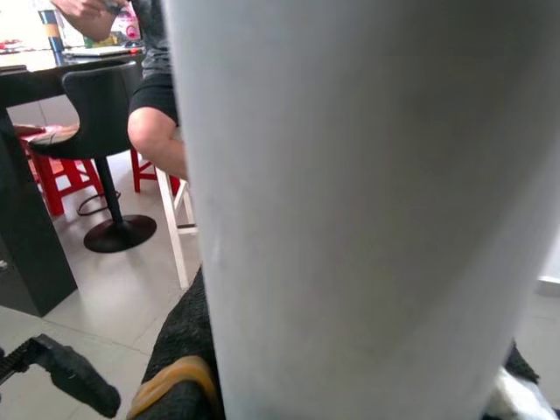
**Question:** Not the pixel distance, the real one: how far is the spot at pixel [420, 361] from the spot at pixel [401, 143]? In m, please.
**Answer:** ~0.034 meters

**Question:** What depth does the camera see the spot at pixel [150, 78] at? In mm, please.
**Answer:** ~1046 millimeters

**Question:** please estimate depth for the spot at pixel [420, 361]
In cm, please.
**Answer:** ~5.2 centimeters

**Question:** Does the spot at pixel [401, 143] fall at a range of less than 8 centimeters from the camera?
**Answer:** Yes

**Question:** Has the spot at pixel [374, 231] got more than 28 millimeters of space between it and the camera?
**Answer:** Yes

